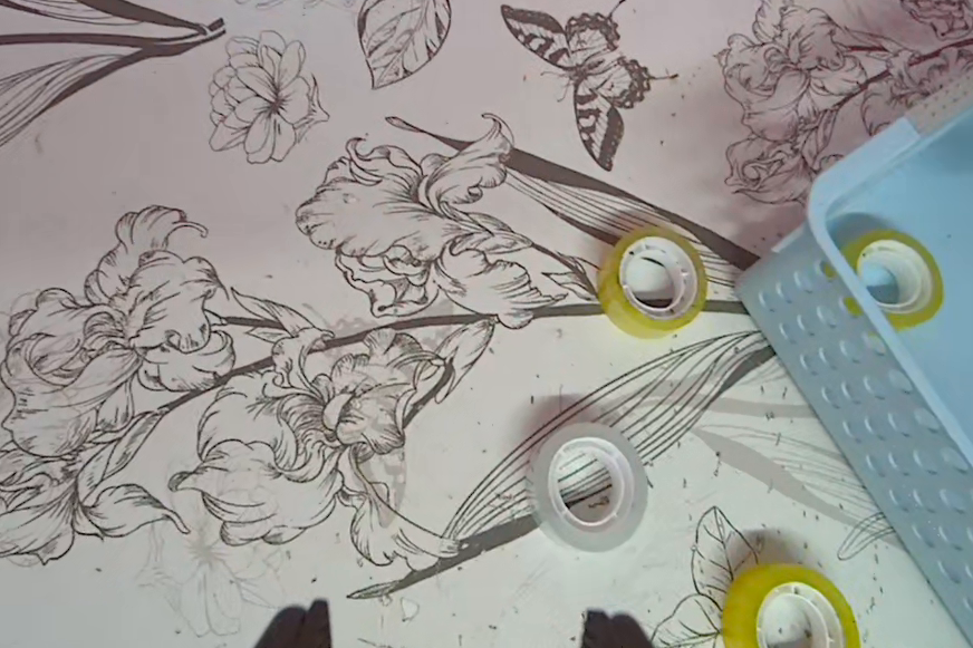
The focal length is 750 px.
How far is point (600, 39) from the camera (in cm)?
39.2
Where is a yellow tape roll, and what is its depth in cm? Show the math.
Position in the image: (789, 627)
Edge pixels: (723, 638), (858, 638)
Apparent size = 858 - 723 = 135 px
Physical size ≈ 5.2 cm
Depth = focal length * physical size / apparent size = 750 * 5.2 / 135 = 28.9 cm
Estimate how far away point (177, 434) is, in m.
0.30
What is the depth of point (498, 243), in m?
0.35
